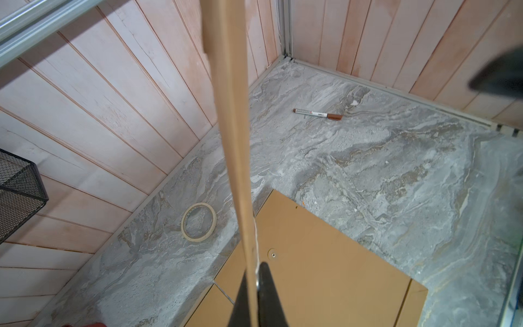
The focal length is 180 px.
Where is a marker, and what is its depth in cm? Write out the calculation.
Position in the image: (331, 116)
Endpoints: (293, 111), (341, 118)
Span in the image = sqrt((341 - 293)^2 + (118 - 111)^2) = 49 px
Real span ≈ 13.8 cm
Distance = focal length * real span / span in the image = 180 * 13.8 / 49 = 50.7 cm
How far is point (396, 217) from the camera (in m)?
0.38
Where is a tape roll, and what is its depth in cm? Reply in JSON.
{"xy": [198, 205], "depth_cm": 48.0}
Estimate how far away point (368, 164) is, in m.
0.44
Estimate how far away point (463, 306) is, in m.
0.31
